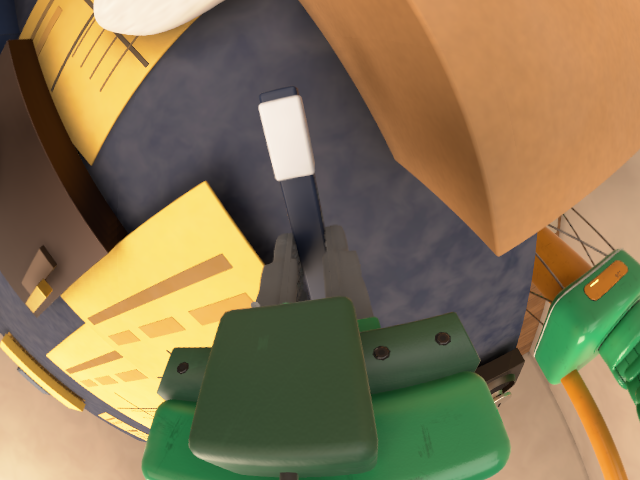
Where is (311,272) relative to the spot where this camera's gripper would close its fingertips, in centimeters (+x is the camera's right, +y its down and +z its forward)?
(-0.1, 1.5, 0.0)

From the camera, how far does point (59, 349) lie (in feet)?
1.593

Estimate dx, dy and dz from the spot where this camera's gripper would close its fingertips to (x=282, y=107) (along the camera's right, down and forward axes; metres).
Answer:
(-0.013, -0.065, -0.052)

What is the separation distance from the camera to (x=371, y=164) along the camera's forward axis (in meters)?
0.260

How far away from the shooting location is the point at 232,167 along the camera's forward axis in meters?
0.256

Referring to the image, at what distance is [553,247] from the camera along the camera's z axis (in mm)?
534

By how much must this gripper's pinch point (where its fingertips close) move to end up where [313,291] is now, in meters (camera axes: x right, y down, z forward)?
(0.000, 0.028, 0.008)

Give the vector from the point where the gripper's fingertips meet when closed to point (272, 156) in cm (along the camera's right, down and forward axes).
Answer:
(-1.9, -4.5, -4.0)

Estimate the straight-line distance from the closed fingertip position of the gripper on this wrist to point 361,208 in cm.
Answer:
14.4

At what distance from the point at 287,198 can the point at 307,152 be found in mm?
27

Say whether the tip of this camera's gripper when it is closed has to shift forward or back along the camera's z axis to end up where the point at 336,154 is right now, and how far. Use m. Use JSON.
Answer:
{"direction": "forward", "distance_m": 0.096}

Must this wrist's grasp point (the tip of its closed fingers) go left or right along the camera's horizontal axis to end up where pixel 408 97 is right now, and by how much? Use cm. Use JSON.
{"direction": "right", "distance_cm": 4.9}

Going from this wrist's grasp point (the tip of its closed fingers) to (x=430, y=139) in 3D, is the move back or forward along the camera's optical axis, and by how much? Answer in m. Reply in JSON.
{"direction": "back", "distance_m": 0.039}

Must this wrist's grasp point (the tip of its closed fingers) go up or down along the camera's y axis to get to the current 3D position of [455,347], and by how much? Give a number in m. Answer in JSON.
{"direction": "down", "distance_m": 0.024}

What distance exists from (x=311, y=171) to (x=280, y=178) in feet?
0.051

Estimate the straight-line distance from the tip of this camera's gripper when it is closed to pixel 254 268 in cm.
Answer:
14.5

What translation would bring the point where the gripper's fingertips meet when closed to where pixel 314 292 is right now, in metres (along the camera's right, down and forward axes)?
(0.000, 0.029, 0.008)

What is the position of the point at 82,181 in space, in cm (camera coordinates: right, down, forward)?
(-29.7, -7.3, 22.2)

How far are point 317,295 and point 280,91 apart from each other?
124 millimetres

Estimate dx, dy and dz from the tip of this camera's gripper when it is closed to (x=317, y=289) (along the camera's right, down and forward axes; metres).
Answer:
(0.002, 0.027, 0.007)
